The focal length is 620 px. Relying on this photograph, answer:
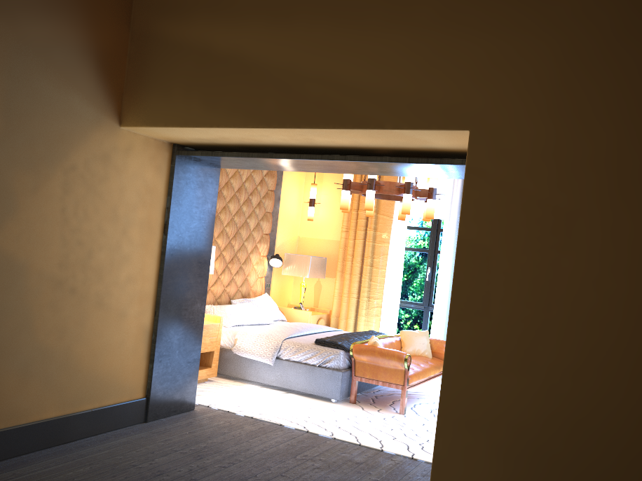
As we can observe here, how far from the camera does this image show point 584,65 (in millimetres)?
3049

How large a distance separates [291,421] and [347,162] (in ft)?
7.72

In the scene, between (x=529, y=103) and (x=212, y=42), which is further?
(x=212, y=42)

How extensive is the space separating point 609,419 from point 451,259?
5173mm

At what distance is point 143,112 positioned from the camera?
4344 millimetres

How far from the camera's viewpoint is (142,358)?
4.81 m

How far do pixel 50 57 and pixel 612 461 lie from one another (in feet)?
12.7

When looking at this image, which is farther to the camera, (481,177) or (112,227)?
(112,227)

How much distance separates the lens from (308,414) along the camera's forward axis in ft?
18.2

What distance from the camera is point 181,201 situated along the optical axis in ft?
16.4

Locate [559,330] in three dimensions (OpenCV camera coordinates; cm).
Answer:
(117, 44, 301)

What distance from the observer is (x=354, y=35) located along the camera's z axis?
364 centimetres

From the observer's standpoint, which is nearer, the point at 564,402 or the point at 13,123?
the point at 564,402

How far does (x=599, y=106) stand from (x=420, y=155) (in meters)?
1.38

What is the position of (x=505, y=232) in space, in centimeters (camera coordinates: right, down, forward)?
(94, -4, 316)

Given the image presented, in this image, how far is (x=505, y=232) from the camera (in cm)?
316

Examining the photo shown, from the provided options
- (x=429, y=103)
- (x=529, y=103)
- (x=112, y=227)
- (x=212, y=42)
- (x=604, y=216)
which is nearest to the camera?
(x=604, y=216)

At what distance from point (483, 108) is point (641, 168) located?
0.83 m

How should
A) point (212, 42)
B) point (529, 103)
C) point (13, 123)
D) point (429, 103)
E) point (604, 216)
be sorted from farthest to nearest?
point (212, 42) > point (13, 123) > point (429, 103) > point (529, 103) > point (604, 216)

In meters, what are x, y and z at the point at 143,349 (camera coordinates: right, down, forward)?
(-1.37, 0.85, 4.81)

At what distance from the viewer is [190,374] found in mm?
5287

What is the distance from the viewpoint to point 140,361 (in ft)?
15.7

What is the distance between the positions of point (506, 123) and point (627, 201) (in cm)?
71
